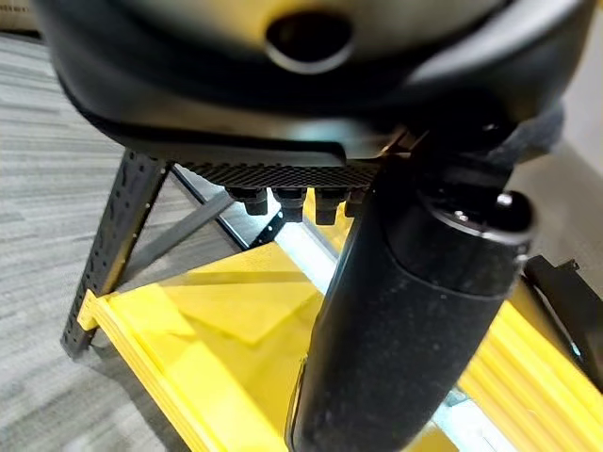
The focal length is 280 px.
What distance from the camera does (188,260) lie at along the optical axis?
2.542 ft

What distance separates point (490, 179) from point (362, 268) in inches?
1.44

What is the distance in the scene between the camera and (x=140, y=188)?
34.6 cm

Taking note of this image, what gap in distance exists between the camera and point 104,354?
574 millimetres

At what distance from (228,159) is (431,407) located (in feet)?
0.290

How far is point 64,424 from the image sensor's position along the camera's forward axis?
18.67 inches

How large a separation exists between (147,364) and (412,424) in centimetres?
45.5

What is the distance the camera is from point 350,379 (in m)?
0.085

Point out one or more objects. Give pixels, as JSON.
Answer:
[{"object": "black metal frame leg", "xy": [113, 236]}]

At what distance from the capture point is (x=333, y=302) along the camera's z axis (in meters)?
0.089

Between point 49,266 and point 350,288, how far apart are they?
2.646 ft

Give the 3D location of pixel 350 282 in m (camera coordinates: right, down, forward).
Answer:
(0.010, 0.013, 0.080)

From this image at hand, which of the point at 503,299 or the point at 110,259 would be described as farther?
the point at 110,259

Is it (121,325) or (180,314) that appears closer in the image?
(121,325)

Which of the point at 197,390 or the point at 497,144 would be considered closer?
the point at 497,144

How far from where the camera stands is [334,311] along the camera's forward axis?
8.8 centimetres

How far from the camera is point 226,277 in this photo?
62.0 cm

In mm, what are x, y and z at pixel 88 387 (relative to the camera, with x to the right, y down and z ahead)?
(-419, 278, 524)
